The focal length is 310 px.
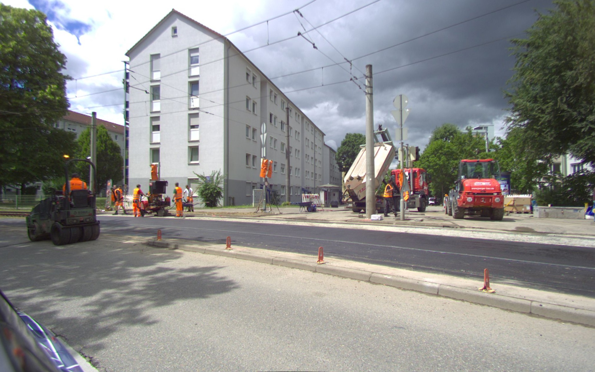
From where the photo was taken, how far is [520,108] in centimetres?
2975

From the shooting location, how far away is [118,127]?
75314mm

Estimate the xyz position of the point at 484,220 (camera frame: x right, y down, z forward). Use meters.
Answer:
(8.13, 1.48, 13.10)

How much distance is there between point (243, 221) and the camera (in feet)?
48.1

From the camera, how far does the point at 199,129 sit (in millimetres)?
26492

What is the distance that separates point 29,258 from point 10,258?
437 mm

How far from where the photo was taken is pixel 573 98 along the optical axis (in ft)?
87.3

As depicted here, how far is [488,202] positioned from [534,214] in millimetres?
5512

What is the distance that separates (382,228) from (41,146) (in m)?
32.5

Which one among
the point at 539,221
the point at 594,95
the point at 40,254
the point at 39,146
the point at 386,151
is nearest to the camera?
the point at 40,254

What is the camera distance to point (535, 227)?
10.7 m

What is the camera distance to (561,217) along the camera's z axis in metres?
14.3

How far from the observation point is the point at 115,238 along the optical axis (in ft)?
31.8

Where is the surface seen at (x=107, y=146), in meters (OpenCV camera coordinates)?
(-33.25, -6.69, 55.46)

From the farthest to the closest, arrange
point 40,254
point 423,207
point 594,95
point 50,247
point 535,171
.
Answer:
point 535,171, point 594,95, point 423,207, point 50,247, point 40,254

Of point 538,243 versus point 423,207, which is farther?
point 423,207

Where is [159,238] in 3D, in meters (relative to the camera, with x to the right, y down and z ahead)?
(-4.25, 1.66, 9.85)

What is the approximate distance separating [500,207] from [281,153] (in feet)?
97.5

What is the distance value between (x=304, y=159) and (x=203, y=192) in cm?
3038

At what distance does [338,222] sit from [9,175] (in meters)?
30.1

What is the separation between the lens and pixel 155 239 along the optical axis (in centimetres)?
970

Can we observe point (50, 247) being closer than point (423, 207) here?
Yes

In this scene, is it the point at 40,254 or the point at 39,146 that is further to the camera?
the point at 39,146
